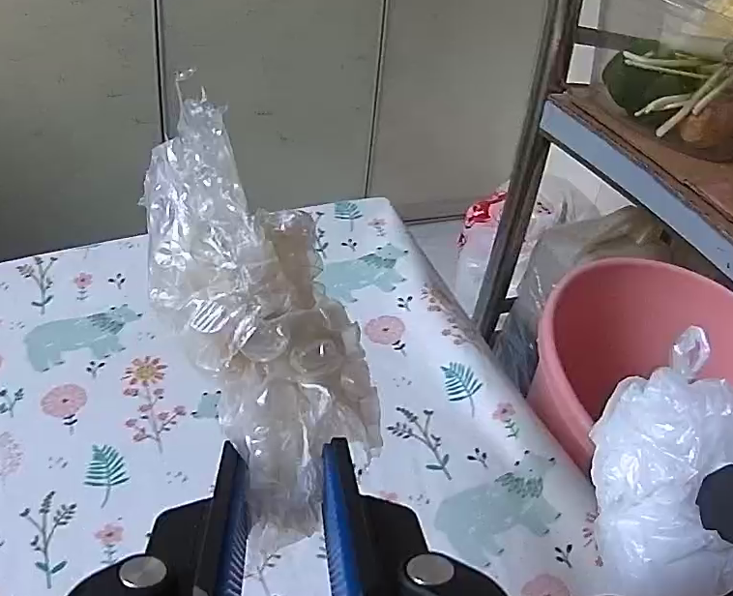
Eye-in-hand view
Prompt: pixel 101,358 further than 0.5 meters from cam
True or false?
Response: false

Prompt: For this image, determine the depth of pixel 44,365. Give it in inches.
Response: Pixel 44,365 sits about 10.9 inches away.

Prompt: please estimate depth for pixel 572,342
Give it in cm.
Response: 39.4 centimeters or so.

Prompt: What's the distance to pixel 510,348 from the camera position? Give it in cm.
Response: I'd estimate 78.1 centimeters.

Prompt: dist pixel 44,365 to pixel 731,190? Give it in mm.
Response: They're about 567 millimeters apart.

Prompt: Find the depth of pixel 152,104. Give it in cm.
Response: It's 91.1 centimeters away.

